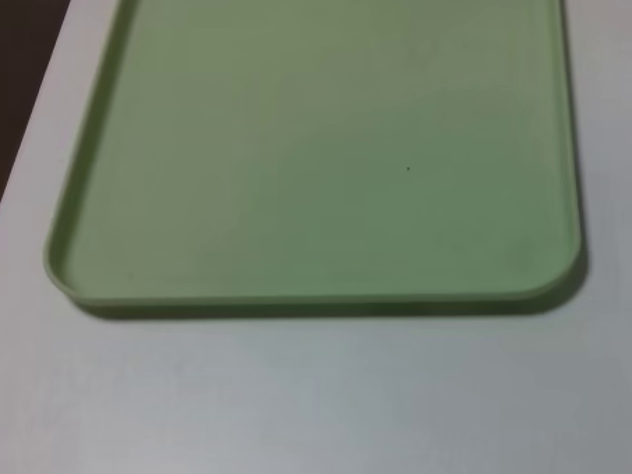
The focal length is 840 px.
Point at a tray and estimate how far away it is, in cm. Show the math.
Position in the image: (314, 151)
Edges: (77, 150), (574, 150)
Size in pixels = 574 - 77 = 497 px
Physical size ≈ 24.3 cm
Distance from the camera = focal length · physical size / size in pixels = 840 · 24.3 / 497 = 41.1 cm
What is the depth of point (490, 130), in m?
0.420
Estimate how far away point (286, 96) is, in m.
0.435
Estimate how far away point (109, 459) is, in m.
0.350
